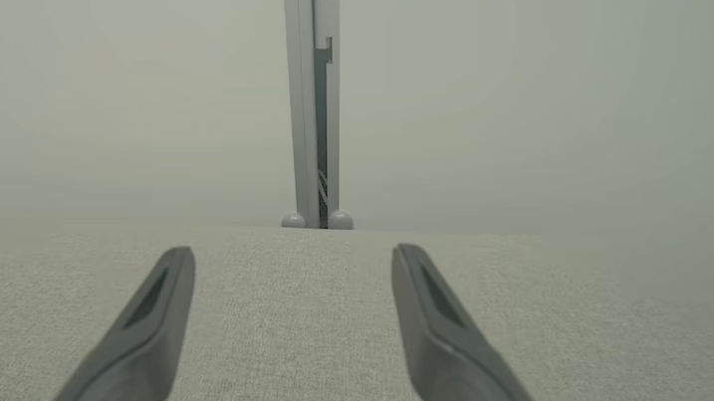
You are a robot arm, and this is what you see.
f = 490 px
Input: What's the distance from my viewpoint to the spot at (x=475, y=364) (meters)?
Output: The spot at (x=475, y=364) sits about 0.078 m away.
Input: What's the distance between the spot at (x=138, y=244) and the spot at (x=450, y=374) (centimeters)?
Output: About 40.7 cm apart.
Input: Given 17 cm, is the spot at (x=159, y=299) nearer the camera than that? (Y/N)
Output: Y
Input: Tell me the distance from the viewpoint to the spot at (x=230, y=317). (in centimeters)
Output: The depth is 32.0 cm.
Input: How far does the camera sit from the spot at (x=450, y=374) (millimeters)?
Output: Approximately 79 mm.
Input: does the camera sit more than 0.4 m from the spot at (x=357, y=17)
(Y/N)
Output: Y
